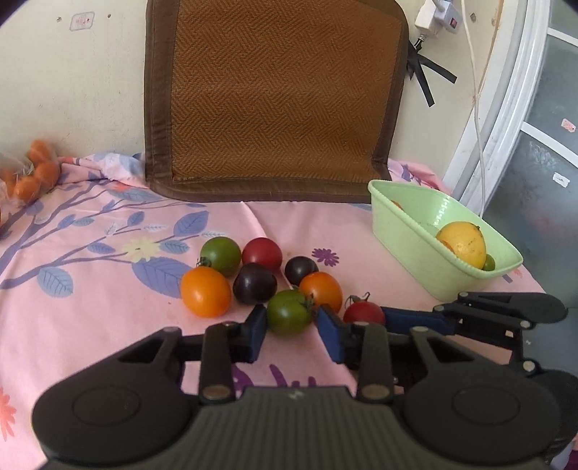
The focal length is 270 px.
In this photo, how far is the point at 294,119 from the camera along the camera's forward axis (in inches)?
13.61

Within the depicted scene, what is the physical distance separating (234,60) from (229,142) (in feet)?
0.37

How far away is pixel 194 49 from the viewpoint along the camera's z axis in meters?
0.24

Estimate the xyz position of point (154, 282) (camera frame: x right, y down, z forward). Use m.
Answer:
(-0.099, 0.024, 0.169)

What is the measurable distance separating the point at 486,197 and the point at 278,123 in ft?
1.58

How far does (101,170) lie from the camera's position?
26.5 cm

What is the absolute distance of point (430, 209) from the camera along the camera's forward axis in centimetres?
35.6

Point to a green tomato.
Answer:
(289,312)

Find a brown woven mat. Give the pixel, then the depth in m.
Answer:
(275, 98), 0.316 m

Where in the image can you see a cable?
(477,109)

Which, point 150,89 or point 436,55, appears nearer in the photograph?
point 150,89

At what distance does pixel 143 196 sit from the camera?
0.861ft

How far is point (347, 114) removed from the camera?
1.200 ft

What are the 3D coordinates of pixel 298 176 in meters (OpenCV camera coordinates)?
(0.004, -0.097, 0.358)

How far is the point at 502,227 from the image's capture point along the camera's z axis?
0.47 m

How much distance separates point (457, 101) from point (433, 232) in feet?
1.18

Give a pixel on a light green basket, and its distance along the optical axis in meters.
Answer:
(408,239), 0.239 meters

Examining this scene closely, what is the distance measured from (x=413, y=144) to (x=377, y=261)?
1.170ft

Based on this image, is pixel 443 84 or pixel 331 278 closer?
pixel 331 278

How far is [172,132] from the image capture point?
11.78 inches

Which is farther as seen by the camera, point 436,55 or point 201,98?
point 436,55
